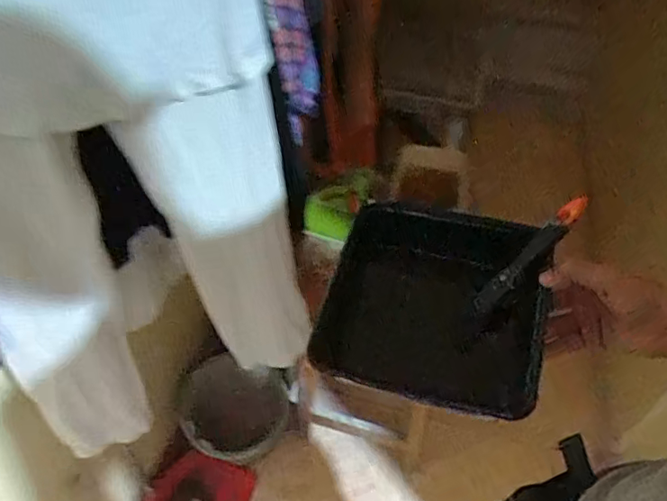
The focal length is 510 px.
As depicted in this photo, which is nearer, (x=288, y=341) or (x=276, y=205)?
(x=276, y=205)

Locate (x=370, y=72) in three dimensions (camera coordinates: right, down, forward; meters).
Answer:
(0.087, -0.420, 1.210)

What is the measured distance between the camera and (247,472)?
1.483 metres

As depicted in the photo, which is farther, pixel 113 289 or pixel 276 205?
pixel 276 205

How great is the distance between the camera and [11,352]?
2.375 ft

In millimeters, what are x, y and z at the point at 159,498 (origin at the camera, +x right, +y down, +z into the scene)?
(-463, 661, 1364)

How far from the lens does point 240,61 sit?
23.09 inches

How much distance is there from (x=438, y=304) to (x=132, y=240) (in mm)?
484

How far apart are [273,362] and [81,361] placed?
377mm

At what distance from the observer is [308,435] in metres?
1.543

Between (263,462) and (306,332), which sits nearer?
(306,332)

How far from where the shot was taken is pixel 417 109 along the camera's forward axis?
1.477 meters

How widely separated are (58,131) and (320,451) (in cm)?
127.1

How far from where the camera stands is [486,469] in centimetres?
150.9

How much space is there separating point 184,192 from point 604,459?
4.296ft

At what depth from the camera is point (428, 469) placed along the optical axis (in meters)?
1.473

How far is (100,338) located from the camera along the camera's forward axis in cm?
82.6

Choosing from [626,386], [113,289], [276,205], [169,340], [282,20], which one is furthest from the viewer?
[626,386]

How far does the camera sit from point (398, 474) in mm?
1504

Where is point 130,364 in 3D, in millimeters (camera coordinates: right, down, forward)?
(-364, 205, 921)

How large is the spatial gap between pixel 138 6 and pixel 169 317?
2.176ft

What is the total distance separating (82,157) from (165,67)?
159 mm

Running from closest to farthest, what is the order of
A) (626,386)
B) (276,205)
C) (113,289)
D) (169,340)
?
(113,289), (276,205), (169,340), (626,386)
